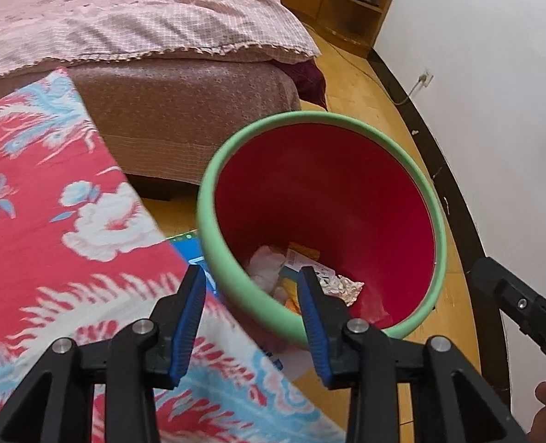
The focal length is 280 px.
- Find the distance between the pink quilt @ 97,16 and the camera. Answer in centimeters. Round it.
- 44 cm.
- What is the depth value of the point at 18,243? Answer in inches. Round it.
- 5 in.
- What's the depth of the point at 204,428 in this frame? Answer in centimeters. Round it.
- 11 cm.
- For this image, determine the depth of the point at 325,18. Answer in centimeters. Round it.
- 192 cm.
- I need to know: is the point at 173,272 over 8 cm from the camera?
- Yes.
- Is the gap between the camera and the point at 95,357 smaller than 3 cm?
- No.
